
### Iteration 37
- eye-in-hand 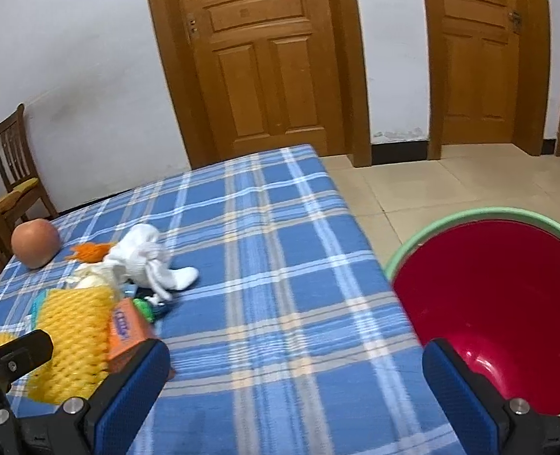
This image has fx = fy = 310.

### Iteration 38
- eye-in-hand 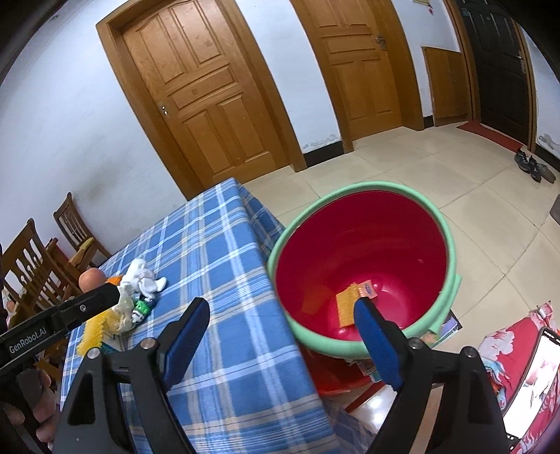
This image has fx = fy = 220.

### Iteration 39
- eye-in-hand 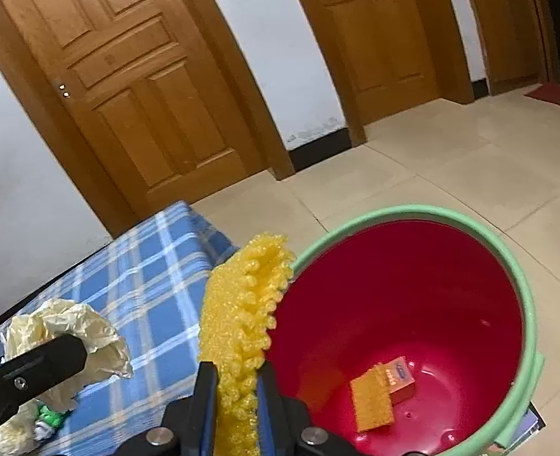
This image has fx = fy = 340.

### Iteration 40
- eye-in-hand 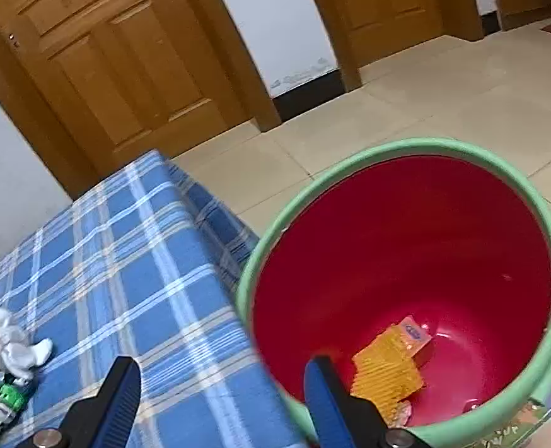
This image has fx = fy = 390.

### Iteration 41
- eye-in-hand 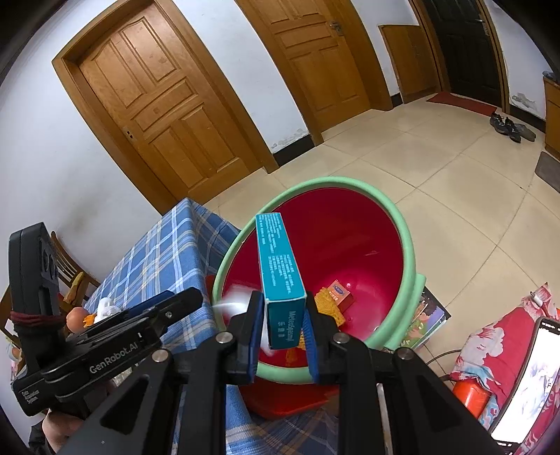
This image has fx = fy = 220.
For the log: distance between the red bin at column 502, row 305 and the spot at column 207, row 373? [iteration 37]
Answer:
0.37 m
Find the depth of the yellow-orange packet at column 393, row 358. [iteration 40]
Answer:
0.38 m
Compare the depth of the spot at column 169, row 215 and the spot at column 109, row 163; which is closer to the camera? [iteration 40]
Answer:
the spot at column 169, row 215
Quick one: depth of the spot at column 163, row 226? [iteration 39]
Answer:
0.45 m
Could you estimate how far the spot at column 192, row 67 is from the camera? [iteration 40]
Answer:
1.67 m
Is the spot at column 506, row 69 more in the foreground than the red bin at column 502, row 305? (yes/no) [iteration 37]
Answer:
no
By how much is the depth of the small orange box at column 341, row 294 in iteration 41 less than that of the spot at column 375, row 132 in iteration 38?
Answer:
1.37 m
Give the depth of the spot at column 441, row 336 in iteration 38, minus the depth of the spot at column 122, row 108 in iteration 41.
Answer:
-0.77 m
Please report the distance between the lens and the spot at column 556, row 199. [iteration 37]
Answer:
1.14 m
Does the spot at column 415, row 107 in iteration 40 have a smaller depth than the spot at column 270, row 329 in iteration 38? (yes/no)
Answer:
no
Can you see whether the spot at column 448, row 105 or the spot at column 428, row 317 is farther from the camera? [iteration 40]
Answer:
the spot at column 448, row 105
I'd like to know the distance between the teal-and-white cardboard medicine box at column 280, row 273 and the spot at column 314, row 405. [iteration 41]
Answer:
0.24 m
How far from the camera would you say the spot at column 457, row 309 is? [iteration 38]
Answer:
0.55 m
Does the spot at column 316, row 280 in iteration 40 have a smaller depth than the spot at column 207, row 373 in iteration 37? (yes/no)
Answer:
no
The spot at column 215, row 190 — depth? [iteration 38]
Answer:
0.47 m
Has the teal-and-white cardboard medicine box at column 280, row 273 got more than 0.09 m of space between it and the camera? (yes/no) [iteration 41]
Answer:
yes
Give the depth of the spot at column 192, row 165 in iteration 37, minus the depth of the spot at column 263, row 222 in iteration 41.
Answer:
1.49 m
